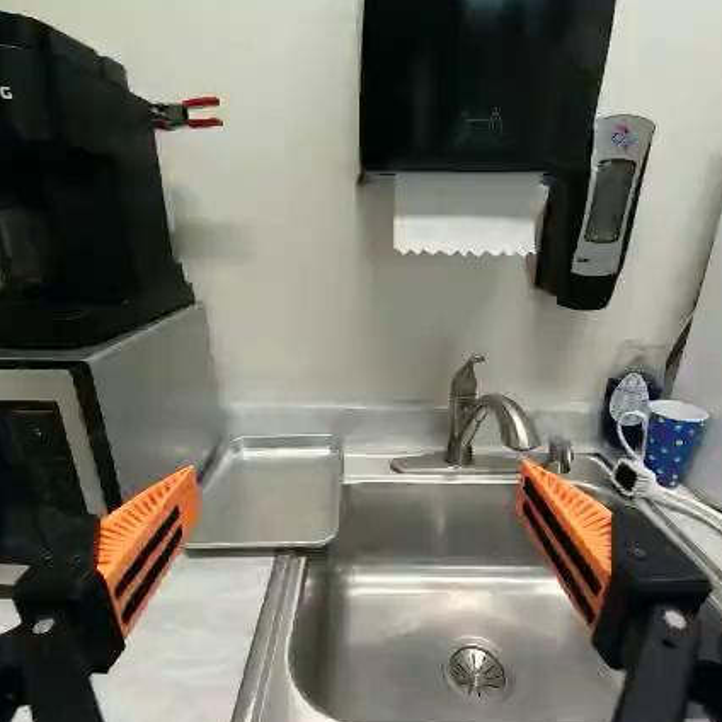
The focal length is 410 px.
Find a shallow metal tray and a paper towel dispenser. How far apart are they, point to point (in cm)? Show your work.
Shallow metal tray: at (273, 487), depth ~ 78.4 cm
Paper towel dispenser: at (484, 48), depth ~ 47.1 cm
Difference across the image ~ 67.2 cm
Depth difference = 78.4 - 47.1 = 31.3 cm
Straight-line distance = sqrt(difference across the image**2 + depth difference**2) = sqrt(67.2**2 + 31.3**2) = 74.1 cm
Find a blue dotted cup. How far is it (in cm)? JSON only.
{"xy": [673, 424], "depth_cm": 69.2}
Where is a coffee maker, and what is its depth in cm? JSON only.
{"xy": [53, 249], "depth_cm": 52.2}
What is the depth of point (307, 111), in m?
0.697
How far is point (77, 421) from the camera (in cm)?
42.6
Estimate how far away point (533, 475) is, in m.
0.164
